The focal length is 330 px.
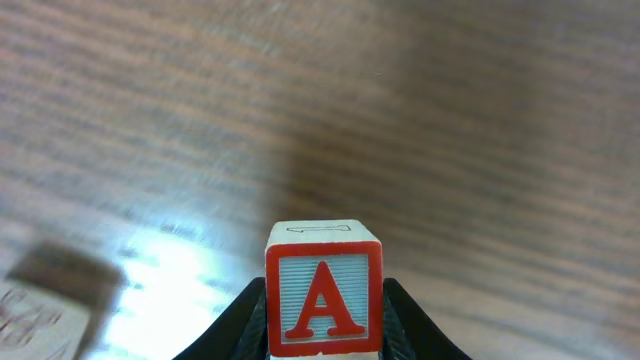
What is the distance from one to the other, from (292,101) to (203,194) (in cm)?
4.2

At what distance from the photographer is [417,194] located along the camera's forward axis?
0.369ft

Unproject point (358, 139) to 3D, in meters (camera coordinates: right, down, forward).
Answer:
(0.012, -0.014, 0.109)

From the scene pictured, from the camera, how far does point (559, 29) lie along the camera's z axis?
11.0 centimetres

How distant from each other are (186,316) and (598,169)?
15.5cm

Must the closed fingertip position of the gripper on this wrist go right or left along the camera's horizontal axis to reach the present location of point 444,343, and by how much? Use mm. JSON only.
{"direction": "right", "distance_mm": 23}

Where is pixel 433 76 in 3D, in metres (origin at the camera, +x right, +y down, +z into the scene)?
(0.037, -0.035, 0.109)

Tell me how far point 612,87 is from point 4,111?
0.202 meters

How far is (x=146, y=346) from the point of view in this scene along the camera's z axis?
111 mm

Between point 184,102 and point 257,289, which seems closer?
point 257,289

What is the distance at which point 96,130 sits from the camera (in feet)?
0.337

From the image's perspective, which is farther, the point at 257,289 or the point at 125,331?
the point at 125,331

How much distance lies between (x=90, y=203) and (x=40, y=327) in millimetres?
41

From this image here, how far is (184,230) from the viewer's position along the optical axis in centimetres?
10.8

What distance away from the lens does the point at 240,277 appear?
0.111m

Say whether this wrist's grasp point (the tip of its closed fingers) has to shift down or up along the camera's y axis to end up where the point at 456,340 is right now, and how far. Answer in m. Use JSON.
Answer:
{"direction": "down", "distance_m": 0.026}

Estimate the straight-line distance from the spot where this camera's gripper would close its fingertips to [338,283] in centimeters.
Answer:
1.9

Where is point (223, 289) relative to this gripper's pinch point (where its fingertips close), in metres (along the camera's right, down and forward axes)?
(-0.033, 0.004, 0.016)

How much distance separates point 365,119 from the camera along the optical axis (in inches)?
4.28

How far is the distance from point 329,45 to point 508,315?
116mm

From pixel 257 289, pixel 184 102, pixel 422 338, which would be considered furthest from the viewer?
pixel 184 102

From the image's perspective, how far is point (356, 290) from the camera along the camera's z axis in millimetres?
79

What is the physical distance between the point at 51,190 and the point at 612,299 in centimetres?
20.3

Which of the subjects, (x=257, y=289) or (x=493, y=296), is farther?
(x=493, y=296)

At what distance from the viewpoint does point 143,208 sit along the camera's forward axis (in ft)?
0.348

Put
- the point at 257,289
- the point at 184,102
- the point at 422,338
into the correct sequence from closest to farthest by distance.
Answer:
the point at 422,338 → the point at 257,289 → the point at 184,102

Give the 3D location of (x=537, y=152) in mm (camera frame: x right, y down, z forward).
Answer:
(76, -10, 114)
